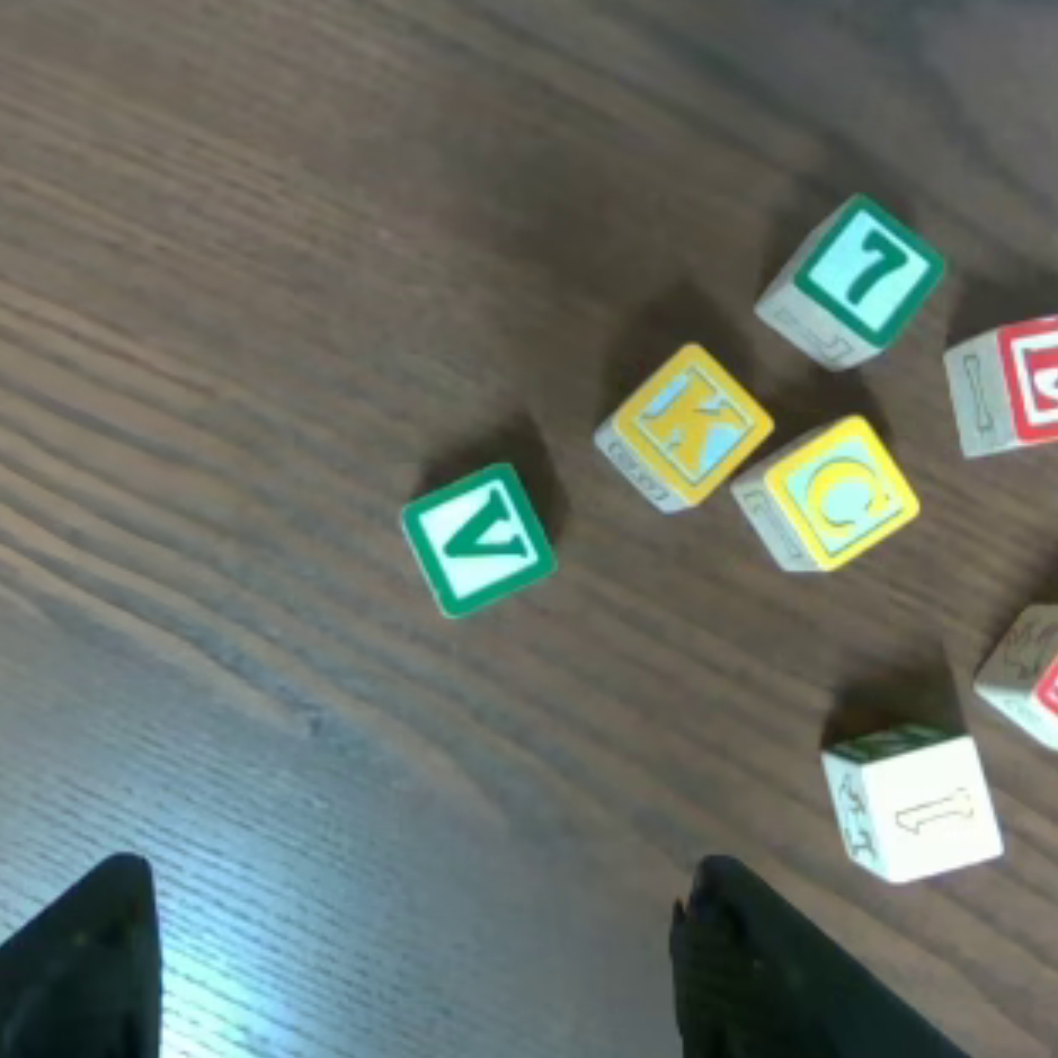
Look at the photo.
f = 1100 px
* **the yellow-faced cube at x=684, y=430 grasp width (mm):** 34
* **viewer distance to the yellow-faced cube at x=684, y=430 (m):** 0.271
